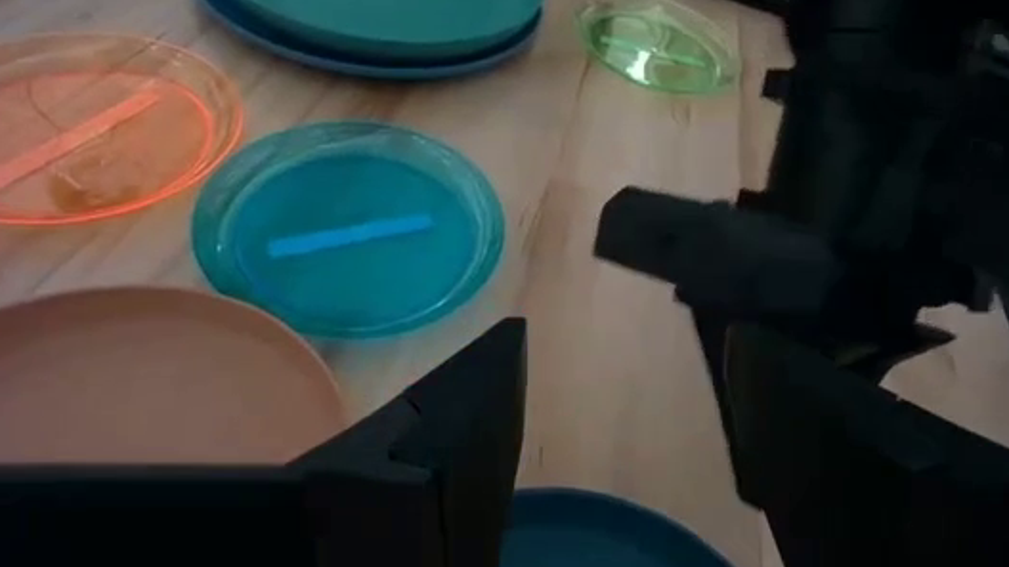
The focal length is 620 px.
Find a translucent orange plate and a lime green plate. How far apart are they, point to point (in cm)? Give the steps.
Translucent orange plate: at (102, 113), depth ≈ 35.0 cm
Lime green plate: at (648, 37), depth ≈ 57.5 cm
Difference in the image plane ≈ 35.8 cm
Depth difference = 57.5 - 35.0 = 22.5 cm
Total distance = √(difference in the image plane² + depth difference²) = √(35.8² + 22.5²) = 42.3 cm
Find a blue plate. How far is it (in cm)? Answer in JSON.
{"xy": [241, 21], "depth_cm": 40.3}
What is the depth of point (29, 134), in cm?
32.9
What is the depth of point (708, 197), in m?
0.441
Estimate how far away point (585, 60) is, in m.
0.523
